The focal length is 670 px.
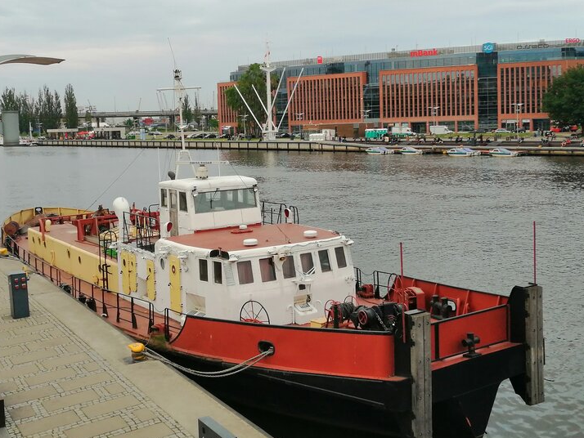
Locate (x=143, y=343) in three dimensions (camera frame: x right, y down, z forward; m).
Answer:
(-3.68, 3.08, 16.95)

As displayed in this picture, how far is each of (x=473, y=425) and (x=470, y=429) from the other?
11 cm

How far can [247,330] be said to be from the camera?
15172 millimetres

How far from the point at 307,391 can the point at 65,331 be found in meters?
7.27

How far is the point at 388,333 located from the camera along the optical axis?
13226 mm

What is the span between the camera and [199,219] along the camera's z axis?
18799mm

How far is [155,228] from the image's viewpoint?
21944mm

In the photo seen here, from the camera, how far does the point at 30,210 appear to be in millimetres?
36534

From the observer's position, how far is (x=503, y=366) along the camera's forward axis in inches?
564

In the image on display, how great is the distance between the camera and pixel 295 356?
47.4ft

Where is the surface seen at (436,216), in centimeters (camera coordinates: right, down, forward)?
(1058, -23, 4910)

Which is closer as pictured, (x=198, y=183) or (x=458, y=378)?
(x=458, y=378)

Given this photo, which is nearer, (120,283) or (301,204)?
(120,283)

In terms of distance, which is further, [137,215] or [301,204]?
[301,204]

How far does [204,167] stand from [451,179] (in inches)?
2245

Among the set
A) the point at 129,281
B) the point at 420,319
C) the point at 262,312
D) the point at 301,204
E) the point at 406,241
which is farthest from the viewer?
the point at 301,204

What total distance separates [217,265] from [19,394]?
5053 mm

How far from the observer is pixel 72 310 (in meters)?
19.8

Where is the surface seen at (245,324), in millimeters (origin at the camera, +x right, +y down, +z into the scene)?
(-1025, 2341, 15139)

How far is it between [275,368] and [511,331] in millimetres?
5187

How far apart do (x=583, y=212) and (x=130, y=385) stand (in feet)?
136

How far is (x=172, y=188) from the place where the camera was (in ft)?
63.1

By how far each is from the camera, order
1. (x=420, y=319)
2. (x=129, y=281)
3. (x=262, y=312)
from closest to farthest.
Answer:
(x=420, y=319)
(x=262, y=312)
(x=129, y=281)
